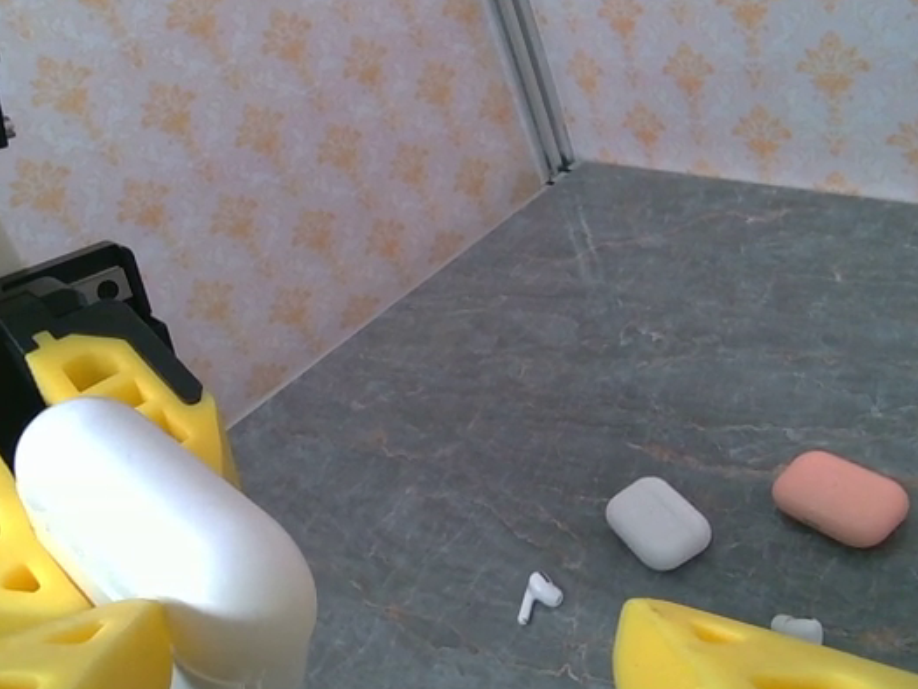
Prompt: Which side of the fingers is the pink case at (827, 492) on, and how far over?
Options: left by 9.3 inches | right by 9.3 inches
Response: right by 9.3 inches

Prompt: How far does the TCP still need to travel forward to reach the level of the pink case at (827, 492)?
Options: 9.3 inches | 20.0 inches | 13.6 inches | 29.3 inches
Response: 9.3 inches

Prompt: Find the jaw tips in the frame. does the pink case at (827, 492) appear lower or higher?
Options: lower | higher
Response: higher

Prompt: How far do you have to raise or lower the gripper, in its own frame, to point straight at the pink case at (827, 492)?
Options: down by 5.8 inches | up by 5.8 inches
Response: down by 5.8 inches

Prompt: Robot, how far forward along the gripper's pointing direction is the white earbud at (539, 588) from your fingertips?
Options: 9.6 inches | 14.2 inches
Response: 9.6 inches

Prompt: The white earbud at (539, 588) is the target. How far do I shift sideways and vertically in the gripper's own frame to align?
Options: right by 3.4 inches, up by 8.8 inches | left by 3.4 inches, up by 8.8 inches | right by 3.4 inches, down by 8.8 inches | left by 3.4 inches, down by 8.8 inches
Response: right by 3.4 inches, down by 8.8 inches

